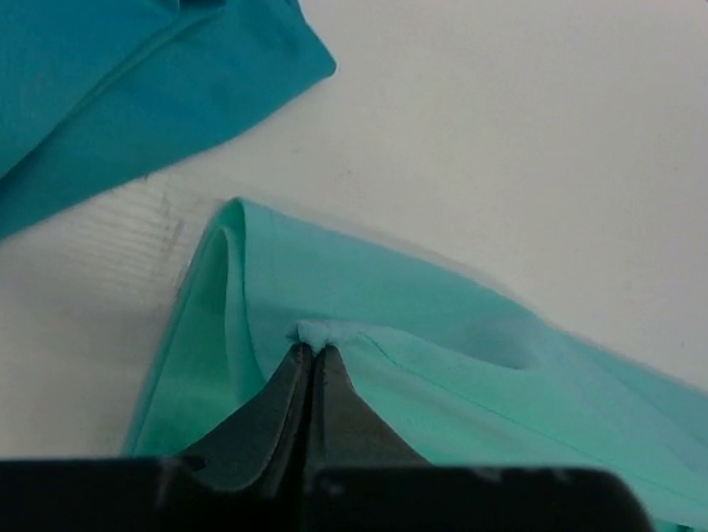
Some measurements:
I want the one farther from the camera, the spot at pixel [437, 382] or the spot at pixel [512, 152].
spot at pixel [512, 152]

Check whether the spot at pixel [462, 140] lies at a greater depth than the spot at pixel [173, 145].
yep

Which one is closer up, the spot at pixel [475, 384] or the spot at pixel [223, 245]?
spot at pixel [223, 245]

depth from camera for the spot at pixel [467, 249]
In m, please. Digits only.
0.280

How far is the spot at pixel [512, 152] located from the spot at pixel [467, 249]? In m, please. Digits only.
0.059

